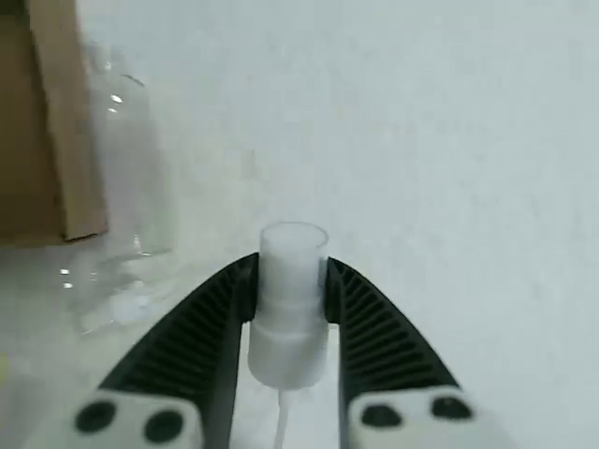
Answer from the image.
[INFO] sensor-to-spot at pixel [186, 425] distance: 72 millimeters
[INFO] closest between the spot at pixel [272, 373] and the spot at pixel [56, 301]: the spot at pixel [272, 373]
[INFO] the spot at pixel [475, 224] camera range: 260 millimeters
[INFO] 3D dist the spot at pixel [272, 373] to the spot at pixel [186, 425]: 70 millimeters
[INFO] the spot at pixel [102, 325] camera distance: 265 millimeters
